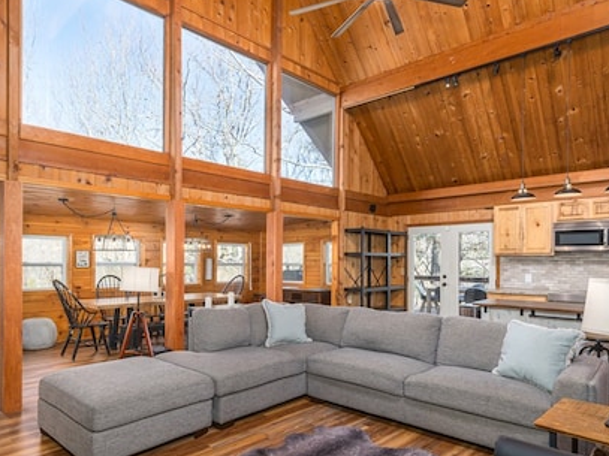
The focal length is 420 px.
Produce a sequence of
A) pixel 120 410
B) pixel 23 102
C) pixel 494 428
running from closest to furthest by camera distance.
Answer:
pixel 120 410
pixel 494 428
pixel 23 102

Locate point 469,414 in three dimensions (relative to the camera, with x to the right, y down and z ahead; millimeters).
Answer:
(1234, 1436, 3295)

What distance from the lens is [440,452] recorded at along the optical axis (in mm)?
3192

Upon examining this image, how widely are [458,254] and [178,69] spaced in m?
5.91

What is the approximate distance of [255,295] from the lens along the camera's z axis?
10.4m

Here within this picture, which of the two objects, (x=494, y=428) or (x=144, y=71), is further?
(x=144, y=71)

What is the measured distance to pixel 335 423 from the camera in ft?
12.0

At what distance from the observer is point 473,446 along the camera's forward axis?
3317 mm

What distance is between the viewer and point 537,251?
7.14 m

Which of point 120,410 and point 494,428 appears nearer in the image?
point 120,410

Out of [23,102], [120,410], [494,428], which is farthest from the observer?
[23,102]

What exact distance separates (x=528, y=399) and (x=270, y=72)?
543 centimetres

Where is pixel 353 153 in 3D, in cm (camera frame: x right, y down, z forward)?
(87, -138, 813)

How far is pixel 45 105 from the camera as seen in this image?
4.09 m

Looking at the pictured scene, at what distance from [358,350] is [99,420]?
2.59 m

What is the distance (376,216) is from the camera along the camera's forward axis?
28.2ft

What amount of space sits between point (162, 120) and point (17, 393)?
3.35 meters

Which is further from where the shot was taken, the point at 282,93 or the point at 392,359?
the point at 282,93

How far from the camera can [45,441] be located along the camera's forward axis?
3008 millimetres

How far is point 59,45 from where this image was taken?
167 inches

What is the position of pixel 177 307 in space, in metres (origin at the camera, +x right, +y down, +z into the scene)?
(-1.59, 0.99, 5.02)

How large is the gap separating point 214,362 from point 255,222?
5106 millimetres

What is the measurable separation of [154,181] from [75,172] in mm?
935
